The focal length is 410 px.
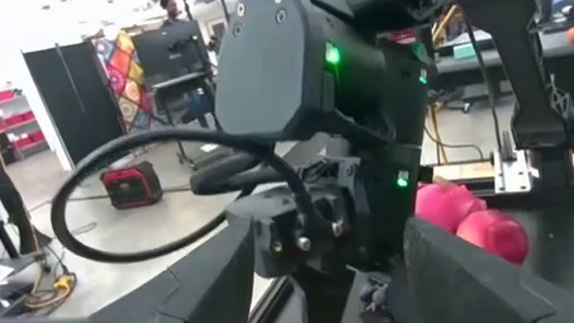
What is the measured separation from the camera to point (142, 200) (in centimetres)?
359.3

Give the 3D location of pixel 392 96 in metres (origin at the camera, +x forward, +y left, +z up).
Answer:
(0.217, -0.056, 0.034)

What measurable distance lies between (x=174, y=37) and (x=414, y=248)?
4132 millimetres

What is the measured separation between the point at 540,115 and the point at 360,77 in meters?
0.474

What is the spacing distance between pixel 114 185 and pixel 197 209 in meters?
0.882

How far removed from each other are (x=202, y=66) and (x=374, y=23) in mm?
4008

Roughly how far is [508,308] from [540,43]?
52.4 centimetres

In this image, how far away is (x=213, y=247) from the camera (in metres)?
0.084

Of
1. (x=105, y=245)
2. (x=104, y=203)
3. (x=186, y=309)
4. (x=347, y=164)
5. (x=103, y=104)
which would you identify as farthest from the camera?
(x=103, y=104)

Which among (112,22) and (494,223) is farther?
(112,22)

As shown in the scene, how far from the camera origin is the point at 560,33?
953 millimetres

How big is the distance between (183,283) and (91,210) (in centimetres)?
427.2

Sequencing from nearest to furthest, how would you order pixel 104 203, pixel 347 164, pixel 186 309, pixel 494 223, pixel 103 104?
pixel 186 309 → pixel 347 164 → pixel 494 223 → pixel 104 203 → pixel 103 104

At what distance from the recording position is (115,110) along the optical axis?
4.649m

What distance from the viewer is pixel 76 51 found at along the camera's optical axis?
4351mm

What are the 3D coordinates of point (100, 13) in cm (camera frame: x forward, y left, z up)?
(446.2, 201.8, 160.8)

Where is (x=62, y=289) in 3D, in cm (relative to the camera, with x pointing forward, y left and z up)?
(254.0, 138.7, -79.2)

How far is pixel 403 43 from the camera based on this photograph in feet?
0.759

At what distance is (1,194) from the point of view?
2798mm

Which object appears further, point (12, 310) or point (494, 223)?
point (12, 310)

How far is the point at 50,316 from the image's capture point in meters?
2.355

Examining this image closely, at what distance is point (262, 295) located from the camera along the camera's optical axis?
1.890 feet

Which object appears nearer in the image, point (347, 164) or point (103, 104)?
point (347, 164)
